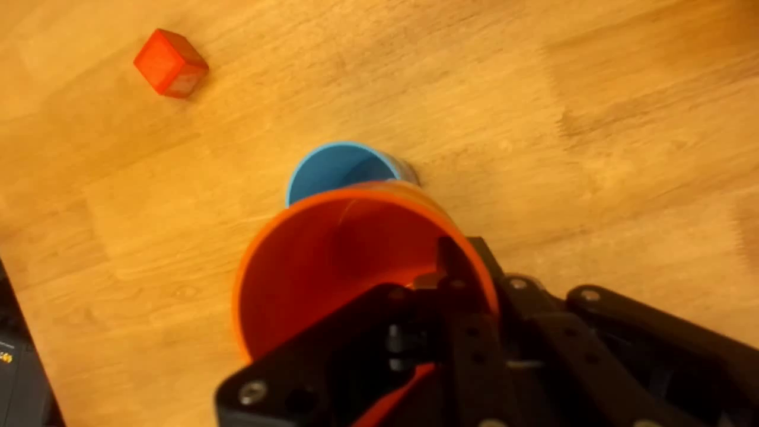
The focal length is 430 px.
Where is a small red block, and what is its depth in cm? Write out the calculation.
Location: (169, 63)
Edge pixels: (151, 84), (190, 44)
Span in the image = √((190 - 151)² + (84 - 44)²) = 56 px
Real span ≈ 4.4 cm
Distance from the camera = focal length × real span / span in the image = 430 × 4.4 / 56 = 33.8 cm
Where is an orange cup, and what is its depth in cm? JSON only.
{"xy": [348, 242], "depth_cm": 20.0}
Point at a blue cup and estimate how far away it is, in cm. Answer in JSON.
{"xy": [344, 163], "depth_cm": 29.8}
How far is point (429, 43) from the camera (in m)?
0.306
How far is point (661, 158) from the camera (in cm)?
27.7
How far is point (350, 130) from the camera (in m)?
0.333
